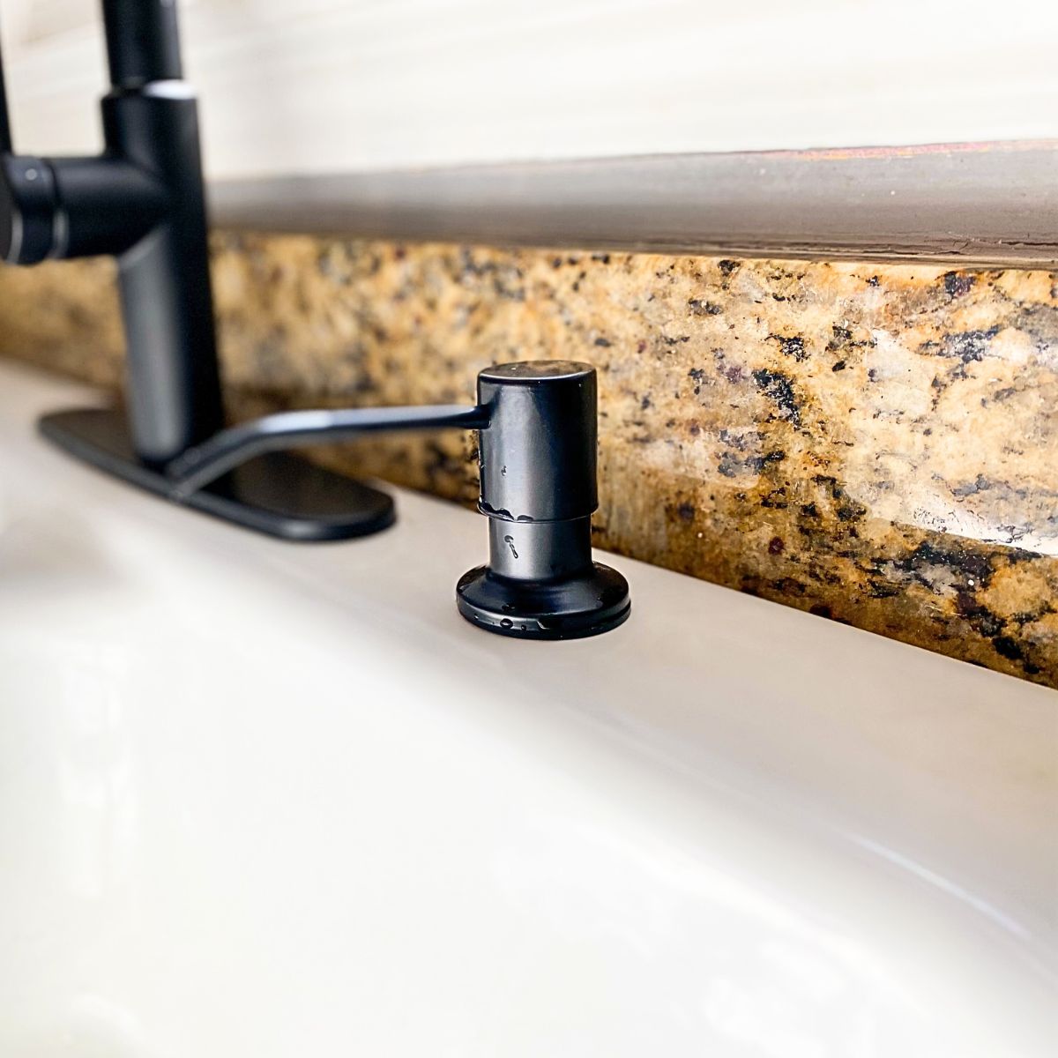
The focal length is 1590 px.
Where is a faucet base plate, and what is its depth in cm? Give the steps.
Location: (239, 491)
Edge pixels: (39, 424), (388, 525)
Size in the image = sqrt((388 - 39)^2 + (525 - 424)^2) = 363 px
Physical size: about 17.5 cm
Depth = focal length * physical size / size in the image = 1590 * 17.5 / 363 = 76.7 cm
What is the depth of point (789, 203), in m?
0.639
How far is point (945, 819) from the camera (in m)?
0.515
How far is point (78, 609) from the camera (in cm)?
70.9
